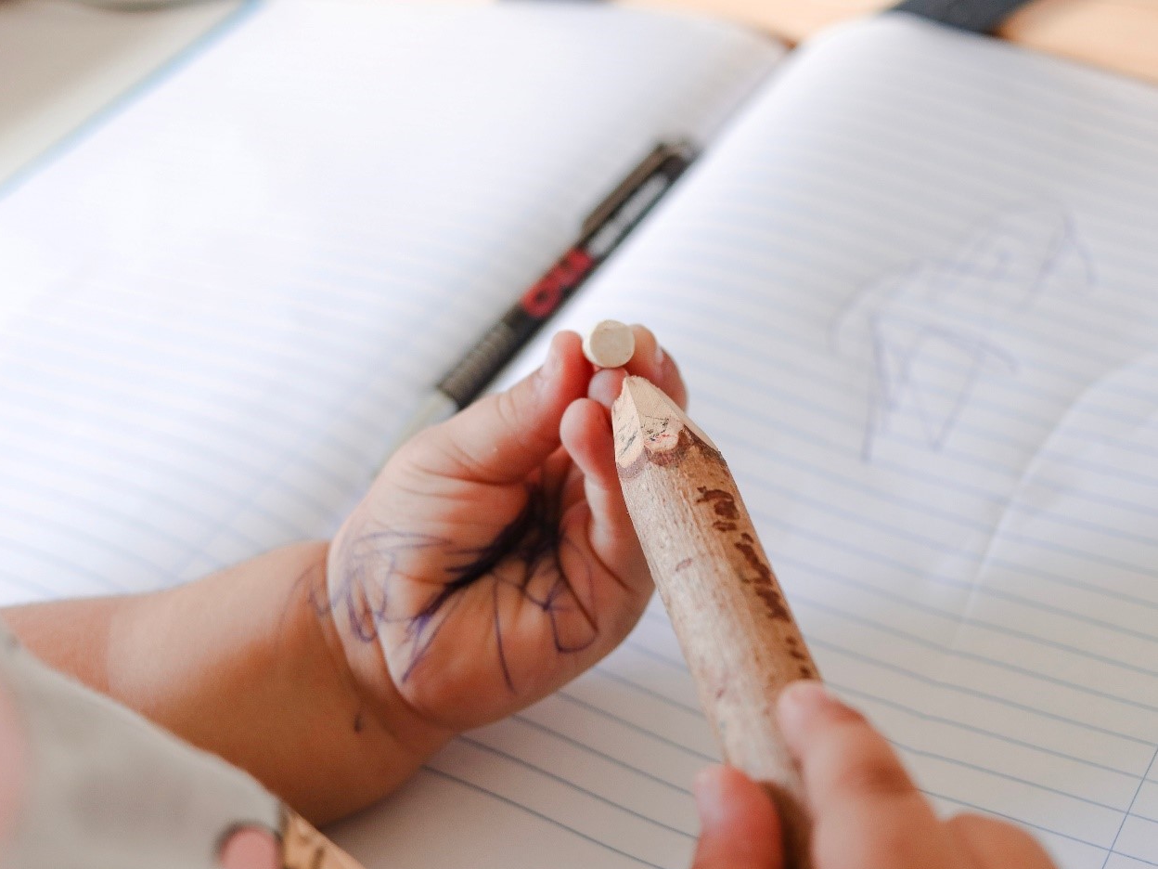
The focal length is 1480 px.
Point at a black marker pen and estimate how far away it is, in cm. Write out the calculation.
Pixel: (555, 286)
Opposite edges: (390, 453), (688, 145)
Size in the image = sqrt((688 - 390)^2 + (453 - 145)^2) = 429 px
Physical size ≈ 11.0 cm
Depth = focal length * physical size / size in the image = 1480 * 11.0 / 429 = 37.9 cm
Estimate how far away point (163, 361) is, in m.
0.368
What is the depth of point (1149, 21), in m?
0.391
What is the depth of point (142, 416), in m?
0.357
